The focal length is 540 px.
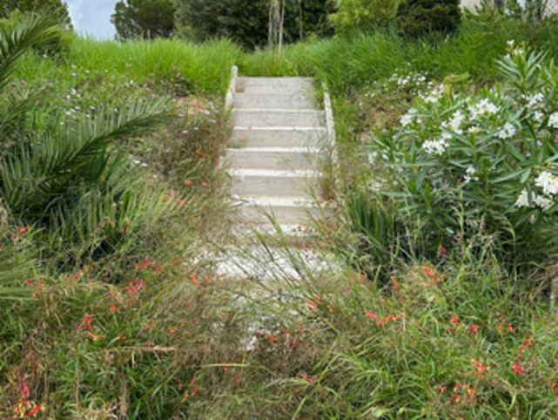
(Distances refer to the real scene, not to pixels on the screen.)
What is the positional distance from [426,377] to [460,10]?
23.0 feet

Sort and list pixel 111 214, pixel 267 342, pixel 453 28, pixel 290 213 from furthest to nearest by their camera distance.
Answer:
pixel 453 28 > pixel 290 213 > pixel 111 214 > pixel 267 342

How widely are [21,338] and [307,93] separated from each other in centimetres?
605

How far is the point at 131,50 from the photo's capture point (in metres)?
7.86

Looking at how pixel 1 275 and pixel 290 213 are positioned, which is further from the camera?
pixel 290 213

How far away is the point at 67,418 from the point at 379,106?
546 cm

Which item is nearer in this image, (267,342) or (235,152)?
(267,342)

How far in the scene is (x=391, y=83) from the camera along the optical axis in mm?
6781

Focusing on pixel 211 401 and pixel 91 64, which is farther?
pixel 91 64

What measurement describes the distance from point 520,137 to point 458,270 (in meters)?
1.05

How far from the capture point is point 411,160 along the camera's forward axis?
127 inches

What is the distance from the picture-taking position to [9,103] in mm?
3885

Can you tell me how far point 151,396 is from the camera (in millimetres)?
2023

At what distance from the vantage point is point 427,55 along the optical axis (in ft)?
23.1

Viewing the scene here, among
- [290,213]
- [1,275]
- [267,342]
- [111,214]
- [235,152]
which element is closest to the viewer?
[1,275]

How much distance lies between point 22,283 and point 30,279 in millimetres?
165

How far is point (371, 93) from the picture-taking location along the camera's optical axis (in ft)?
22.3

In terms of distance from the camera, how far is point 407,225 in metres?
3.43

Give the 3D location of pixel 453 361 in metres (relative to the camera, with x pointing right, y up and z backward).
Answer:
(0.63, -0.55, -1.96)

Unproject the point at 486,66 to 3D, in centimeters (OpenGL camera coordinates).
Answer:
(250, 173, -650)

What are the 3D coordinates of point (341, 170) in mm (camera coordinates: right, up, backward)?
(532, 336, -4574)

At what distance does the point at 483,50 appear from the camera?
269 inches

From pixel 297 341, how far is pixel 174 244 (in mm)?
1193
